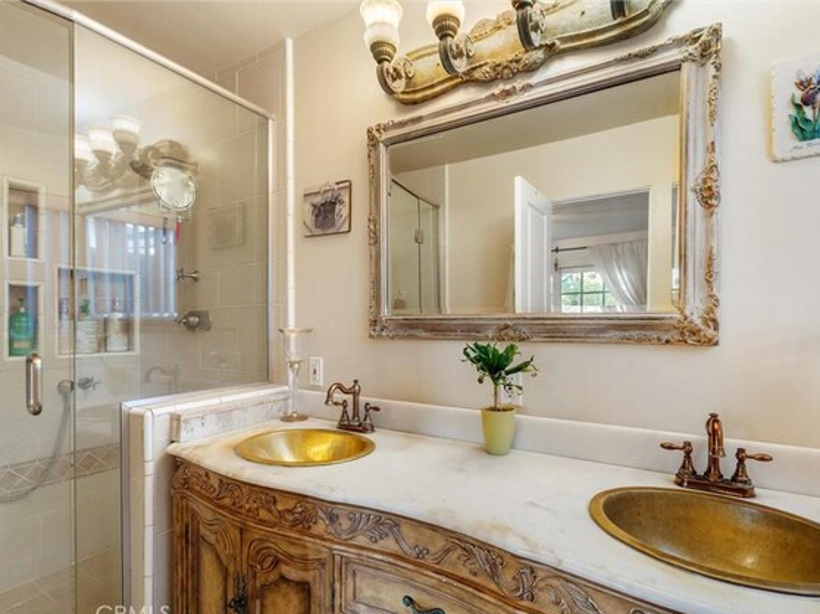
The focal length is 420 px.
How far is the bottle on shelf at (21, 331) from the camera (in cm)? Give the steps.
Edge pixels: (21, 298), (22, 356)
Real span ≈ 20.9 cm
Span in the image = √((22 - 21)² + (356 - 298)²) = 58 px
Distance from the camera = focal length × real span / span in the image = 420 × 20.9 / 58 = 151.3 cm
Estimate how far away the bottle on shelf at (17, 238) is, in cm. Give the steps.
Edge pixels: (18, 213), (18, 257)
Real span ≈ 16.0 cm
Span in the image = 257 - 213 = 44 px
Distance from the camera = focal length × real span / span in the image = 420 × 16.0 / 44 = 152.7 cm
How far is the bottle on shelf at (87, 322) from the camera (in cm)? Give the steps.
Edge pixels: (88, 298), (88, 354)
Real span ≈ 20.6 cm
Span in the image = 354 - 298 = 56 px
Distance from the camera = focal length × real span / span in the image = 420 × 20.6 / 56 = 154.5 cm
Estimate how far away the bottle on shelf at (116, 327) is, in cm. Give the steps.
Edge pixels: (117, 295), (117, 352)
Real span ≈ 22.4 cm
Span in the image = 352 - 295 = 57 px
Distance from the camera = focal length × real span / span in the image = 420 × 22.4 / 57 = 165.1 cm
